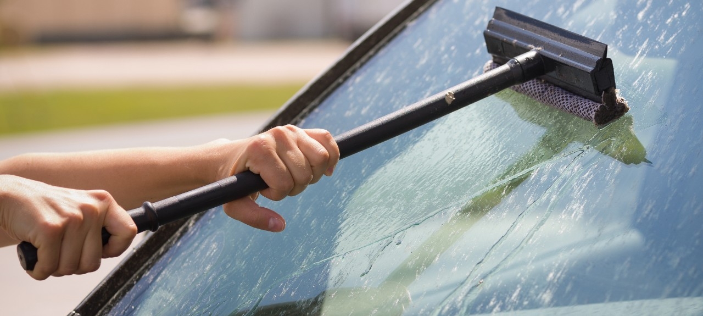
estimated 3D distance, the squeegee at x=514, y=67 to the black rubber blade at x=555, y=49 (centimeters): 4.2
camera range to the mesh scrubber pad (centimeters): 104.3
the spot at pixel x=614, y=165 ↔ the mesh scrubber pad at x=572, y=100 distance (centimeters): 11.0
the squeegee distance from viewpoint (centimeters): 107.1
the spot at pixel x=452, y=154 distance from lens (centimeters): 108.8
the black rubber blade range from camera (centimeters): 107.6
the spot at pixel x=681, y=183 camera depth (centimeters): 90.9
